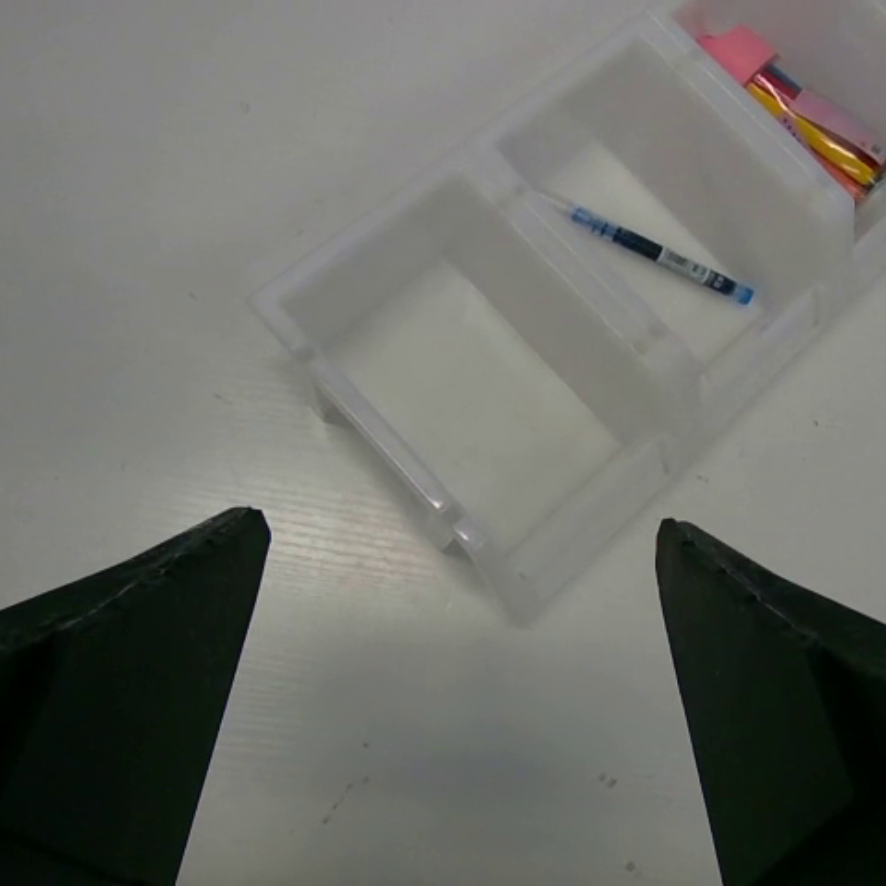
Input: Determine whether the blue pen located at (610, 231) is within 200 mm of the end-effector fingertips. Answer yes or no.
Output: no
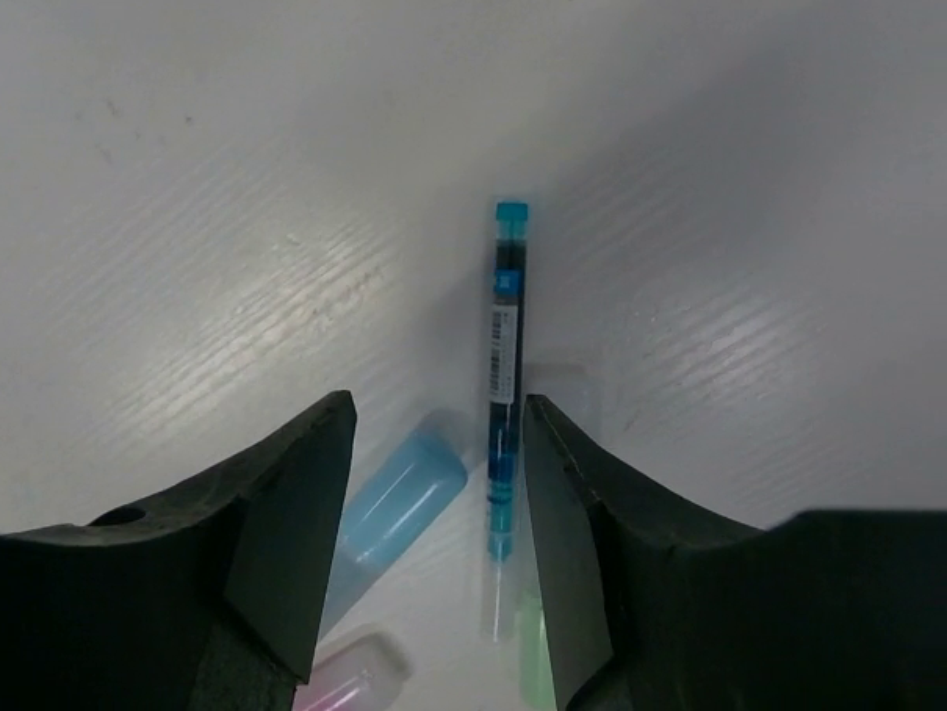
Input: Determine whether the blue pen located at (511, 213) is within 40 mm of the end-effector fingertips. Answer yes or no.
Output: no
